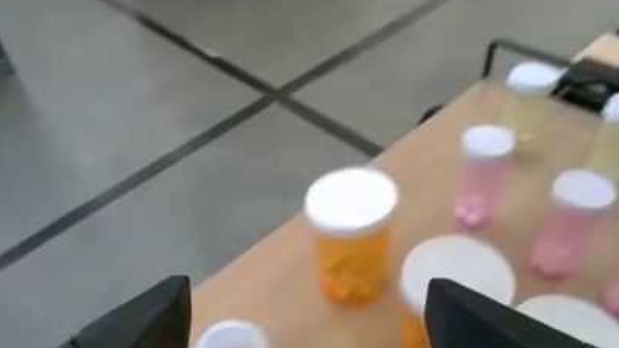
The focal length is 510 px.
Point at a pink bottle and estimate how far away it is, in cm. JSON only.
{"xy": [583, 192], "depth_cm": 24.4}
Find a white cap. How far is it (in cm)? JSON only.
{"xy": [351, 200], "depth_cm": 24.8}
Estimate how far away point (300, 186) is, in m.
1.771
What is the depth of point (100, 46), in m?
2.685
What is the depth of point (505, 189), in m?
0.336
